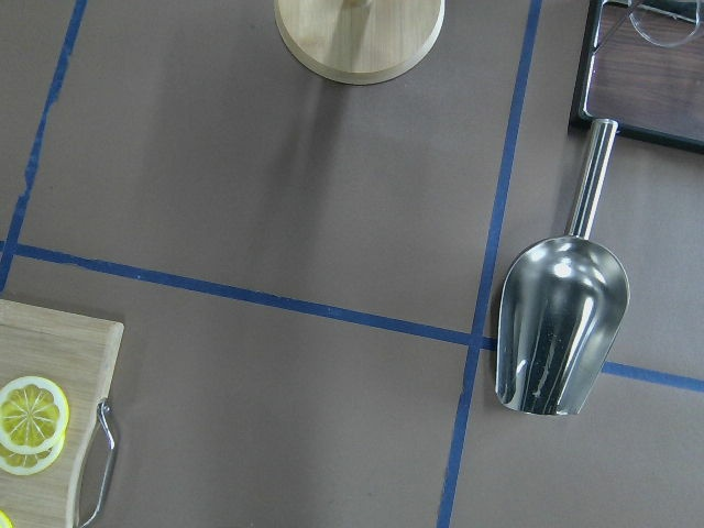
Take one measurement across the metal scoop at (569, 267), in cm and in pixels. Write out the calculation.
Physical span ≈ 8.6 cm
Opposite edges: (526, 250), (628, 290)
Apparent span = √((628 − 526)² + (290 − 250)²) = 110 px
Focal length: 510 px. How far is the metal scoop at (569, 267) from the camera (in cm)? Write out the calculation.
Distance = focal length × physical span / apparent span = 510 × 8.6 / 110 = 39.9 cm
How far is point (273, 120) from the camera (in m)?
0.44
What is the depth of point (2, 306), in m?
0.40
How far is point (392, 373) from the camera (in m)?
0.43
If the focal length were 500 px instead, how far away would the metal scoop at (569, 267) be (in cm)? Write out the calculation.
Distance = focal length × physical span / apparent span = 500 × 8.6 / 110 = 39.1 cm
